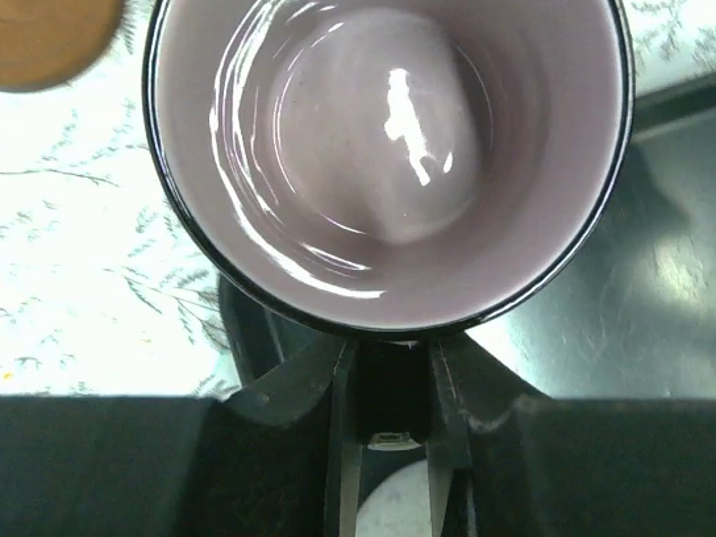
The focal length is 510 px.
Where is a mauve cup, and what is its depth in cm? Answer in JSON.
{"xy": [274, 154], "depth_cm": 12.3}
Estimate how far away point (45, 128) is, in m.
0.27
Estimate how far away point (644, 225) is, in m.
0.27
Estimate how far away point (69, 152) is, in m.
0.27
